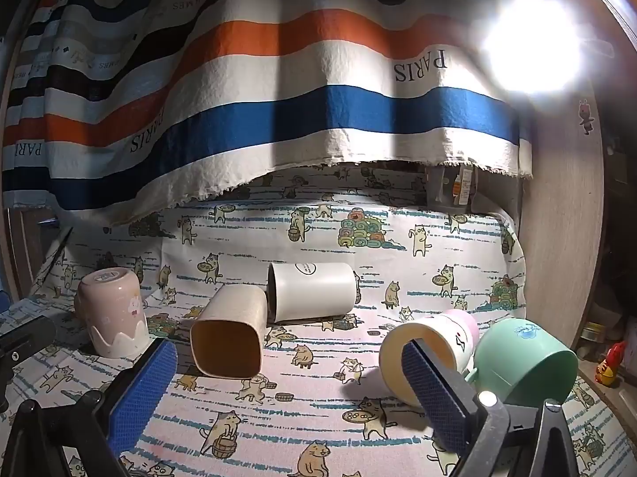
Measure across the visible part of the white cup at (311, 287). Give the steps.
Actual span ≈ 7.3 cm
Edge pixels: (311, 263), (312, 318)
Span in pixels = √((312 − 311)² + (318 − 263)²) = 55 px
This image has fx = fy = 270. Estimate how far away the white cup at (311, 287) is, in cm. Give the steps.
Depth = focal length × actual span / span in pixels = 270 × 7.3 / 55 = 35.8 cm
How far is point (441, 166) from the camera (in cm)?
36.7
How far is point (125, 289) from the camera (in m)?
0.264
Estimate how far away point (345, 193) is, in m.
0.499
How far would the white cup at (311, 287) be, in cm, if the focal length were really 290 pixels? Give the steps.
Depth = focal length × actual span / span in pixels = 290 × 7.3 / 55 = 38.5 cm
